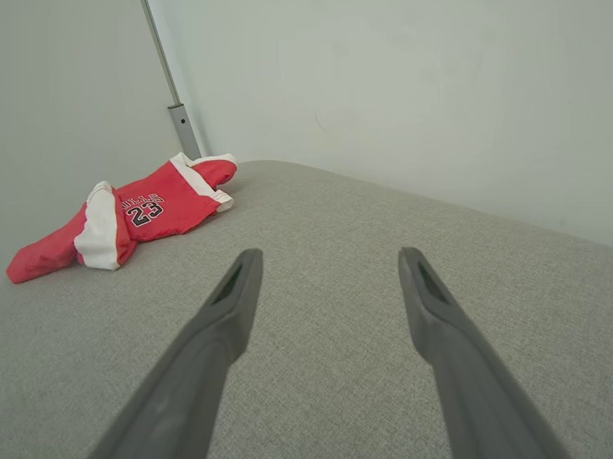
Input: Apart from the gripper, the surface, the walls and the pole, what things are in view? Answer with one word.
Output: Clothing
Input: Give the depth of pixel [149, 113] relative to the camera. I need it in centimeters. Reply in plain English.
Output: Estimated at 92 cm.
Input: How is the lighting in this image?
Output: Soft, even and slightly dim
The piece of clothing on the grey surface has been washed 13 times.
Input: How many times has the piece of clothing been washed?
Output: The piece of clothing has been washed 13 times.
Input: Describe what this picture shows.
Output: A red and white piece of clothing with a number on it lies crumpled on a grey surface near a pale wall, with two dark gripper fingers in the foreground.
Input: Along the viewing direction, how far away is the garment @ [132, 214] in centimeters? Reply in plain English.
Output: 40 cm from the camera.
